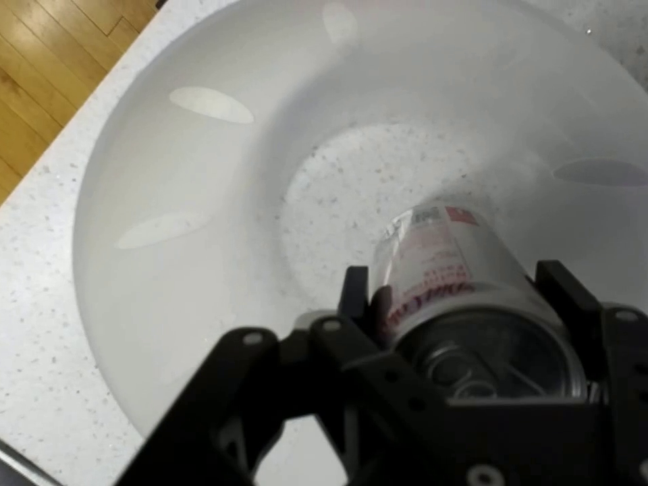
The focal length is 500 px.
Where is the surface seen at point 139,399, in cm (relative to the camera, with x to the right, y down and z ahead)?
(-6.3, 5.3, 17.4)

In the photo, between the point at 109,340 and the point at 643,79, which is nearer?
the point at 109,340

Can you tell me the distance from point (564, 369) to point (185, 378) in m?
0.135

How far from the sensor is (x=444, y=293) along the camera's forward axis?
12.0cm

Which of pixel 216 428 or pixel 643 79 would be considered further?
pixel 643 79

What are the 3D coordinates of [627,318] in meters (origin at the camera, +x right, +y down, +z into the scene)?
(0.076, 0.019, 0.119)

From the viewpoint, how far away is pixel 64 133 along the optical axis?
0.245 metres

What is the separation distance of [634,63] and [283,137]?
0.152 metres

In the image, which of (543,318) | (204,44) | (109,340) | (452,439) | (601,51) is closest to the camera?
(452,439)

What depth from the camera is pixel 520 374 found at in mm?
115

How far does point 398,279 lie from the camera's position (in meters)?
0.138

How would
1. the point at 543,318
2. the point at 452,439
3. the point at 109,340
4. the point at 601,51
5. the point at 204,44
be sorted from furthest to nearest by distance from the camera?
1. the point at 601,51
2. the point at 109,340
3. the point at 204,44
4. the point at 543,318
5. the point at 452,439

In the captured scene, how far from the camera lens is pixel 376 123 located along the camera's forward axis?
21.9 centimetres

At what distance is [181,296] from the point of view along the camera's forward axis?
19.5 centimetres

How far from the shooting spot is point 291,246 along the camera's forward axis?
0.239m

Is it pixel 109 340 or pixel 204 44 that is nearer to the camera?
pixel 204 44

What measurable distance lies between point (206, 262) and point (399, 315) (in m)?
0.108

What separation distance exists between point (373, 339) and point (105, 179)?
0.305 feet

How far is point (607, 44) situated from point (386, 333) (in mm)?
166

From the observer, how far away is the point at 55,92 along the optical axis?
1178mm

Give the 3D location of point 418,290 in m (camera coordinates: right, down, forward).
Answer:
(0.024, 0.012, 0.125)

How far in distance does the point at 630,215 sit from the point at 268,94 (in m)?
0.170

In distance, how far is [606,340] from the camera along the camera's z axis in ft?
0.361
